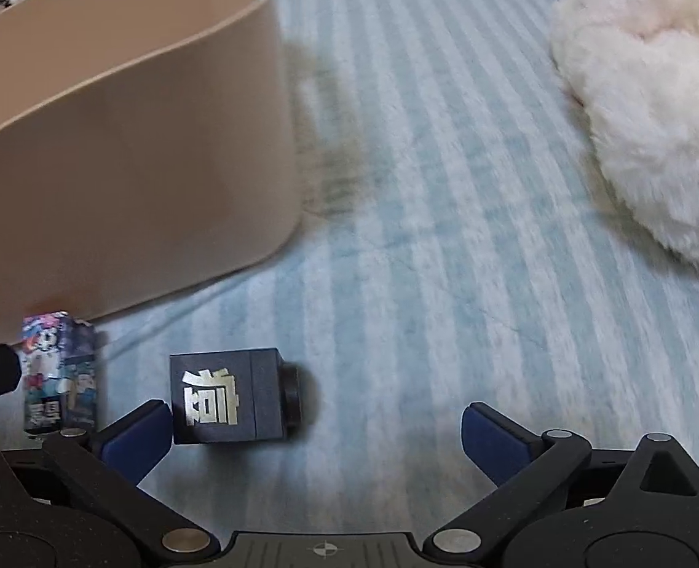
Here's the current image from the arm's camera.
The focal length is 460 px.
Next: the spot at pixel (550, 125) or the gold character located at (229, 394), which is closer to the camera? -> The gold character located at (229, 394).
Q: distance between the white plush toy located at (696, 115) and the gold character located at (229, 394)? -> ~7.9 inches.
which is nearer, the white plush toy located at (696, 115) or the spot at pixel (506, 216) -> The white plush toy located at (696, 115).
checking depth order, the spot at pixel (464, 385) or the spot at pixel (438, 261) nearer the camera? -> The spot at pixel (464, 385).
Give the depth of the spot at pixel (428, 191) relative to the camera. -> ~8.6 inches.
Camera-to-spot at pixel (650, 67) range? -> ~5.6 inches.
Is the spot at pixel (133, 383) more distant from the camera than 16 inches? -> No.
